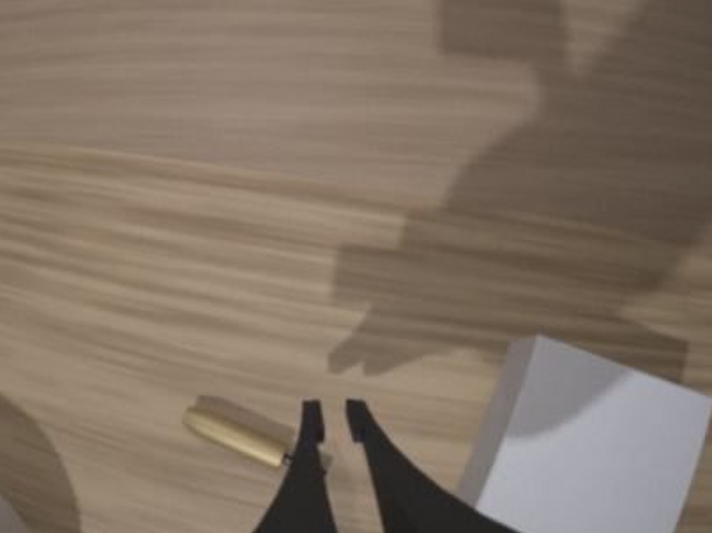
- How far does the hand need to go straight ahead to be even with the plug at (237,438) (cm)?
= 0.7
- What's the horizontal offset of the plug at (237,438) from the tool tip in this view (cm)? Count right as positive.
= -2.7
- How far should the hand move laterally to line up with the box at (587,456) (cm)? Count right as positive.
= 6.8
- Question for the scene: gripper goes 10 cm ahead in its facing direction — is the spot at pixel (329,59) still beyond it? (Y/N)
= N.
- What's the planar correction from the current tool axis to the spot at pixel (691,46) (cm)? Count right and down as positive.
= 16.7, -12.5
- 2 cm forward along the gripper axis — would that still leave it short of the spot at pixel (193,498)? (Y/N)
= N.
